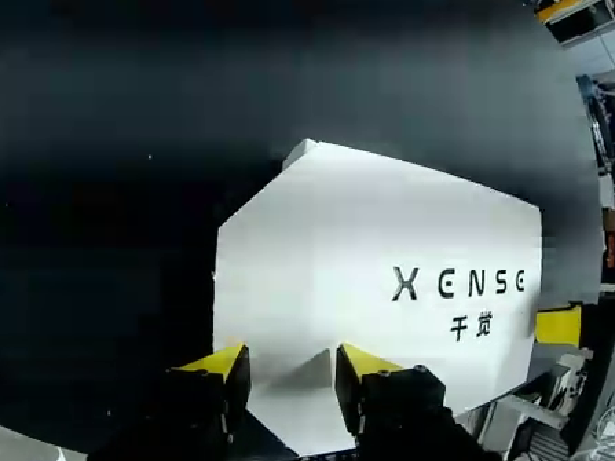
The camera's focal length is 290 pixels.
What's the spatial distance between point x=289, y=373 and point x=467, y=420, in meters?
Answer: roughly 1.797 m
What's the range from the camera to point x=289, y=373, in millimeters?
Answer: It's roughly 101 mm from the lens.
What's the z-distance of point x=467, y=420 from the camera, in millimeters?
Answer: 1228 mm or so.
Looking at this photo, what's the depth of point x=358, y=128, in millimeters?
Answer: I'd estimate 170 mm.
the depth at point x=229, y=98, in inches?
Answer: 5.7 in or so.
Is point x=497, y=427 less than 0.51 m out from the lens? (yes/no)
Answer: no
